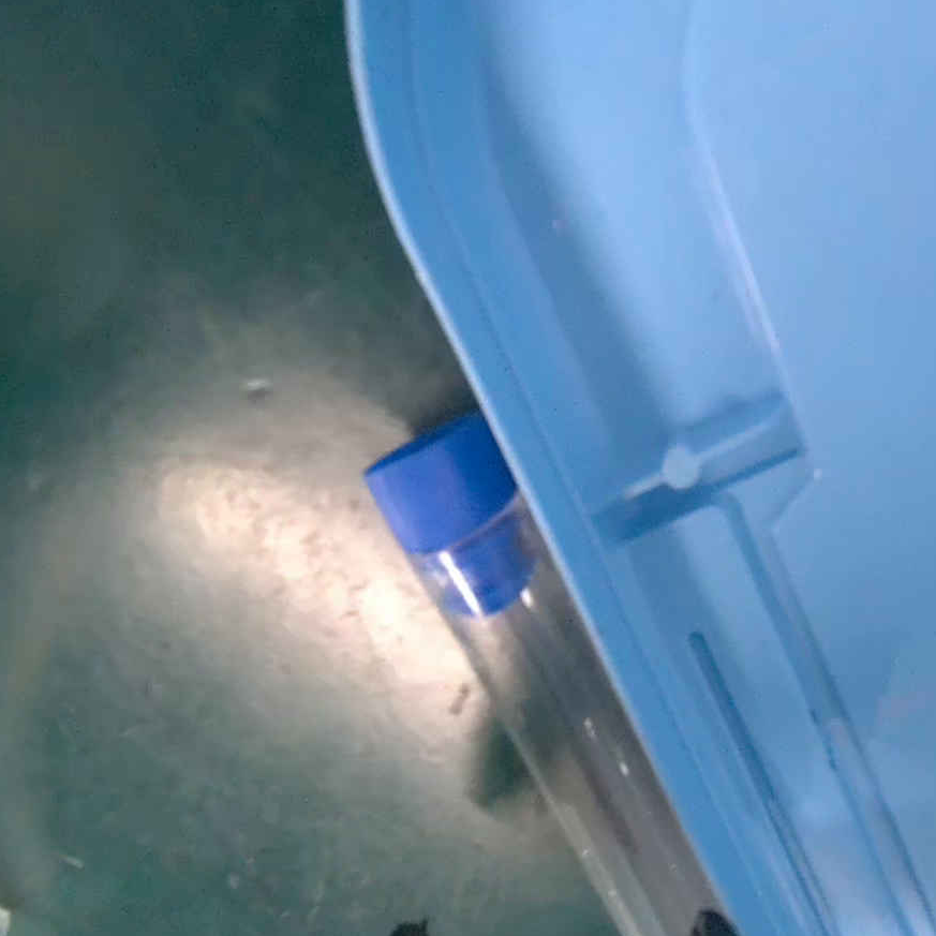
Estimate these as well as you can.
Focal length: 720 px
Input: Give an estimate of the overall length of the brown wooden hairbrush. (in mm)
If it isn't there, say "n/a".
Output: n/a
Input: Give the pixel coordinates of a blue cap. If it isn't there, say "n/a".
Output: (451, 510)
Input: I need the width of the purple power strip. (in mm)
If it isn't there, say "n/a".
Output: n/a
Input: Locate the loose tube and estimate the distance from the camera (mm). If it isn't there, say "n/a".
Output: (558, 732), 103mm
